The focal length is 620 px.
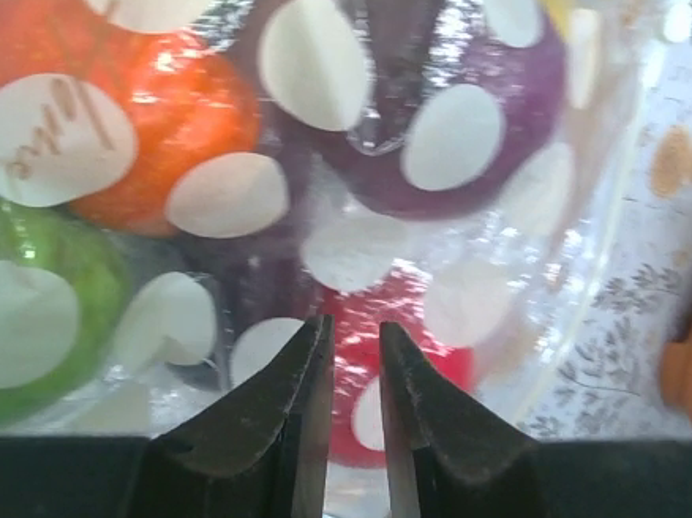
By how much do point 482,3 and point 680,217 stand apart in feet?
1.088

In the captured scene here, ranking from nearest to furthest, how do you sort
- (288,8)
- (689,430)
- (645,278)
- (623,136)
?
(288,8), (623,136), (645,278), (689,430)

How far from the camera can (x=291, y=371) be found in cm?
10.6

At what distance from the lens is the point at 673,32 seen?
358 mm

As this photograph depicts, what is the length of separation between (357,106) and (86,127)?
59mm

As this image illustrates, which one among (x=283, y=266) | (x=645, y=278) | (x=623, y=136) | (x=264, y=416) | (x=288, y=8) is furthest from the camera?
(x=645, y=278)

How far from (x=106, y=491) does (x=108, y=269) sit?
11.9cm

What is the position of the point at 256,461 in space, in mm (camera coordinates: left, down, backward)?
(9, 21, -63)

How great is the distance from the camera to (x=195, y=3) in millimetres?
124

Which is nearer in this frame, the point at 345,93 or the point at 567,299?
the point at 345,93

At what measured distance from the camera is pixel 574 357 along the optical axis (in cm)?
39.1

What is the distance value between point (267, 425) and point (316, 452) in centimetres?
2.5

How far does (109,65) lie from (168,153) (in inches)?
0.82

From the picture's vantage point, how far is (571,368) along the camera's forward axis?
39.1cm

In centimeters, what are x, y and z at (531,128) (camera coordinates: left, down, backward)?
(-5.0, -3.5, -16.7)

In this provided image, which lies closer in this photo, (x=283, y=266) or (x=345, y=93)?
(x=345, y=93)

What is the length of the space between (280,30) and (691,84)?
346 mm

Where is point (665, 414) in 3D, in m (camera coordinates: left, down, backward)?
(-0.256, 0.124, -0.486)

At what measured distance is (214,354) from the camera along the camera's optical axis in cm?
17.6

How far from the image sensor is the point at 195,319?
16.8 cm

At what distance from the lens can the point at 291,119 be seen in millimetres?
143

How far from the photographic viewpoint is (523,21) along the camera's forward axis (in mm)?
158

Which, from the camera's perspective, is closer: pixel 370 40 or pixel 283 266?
pixel 370 40
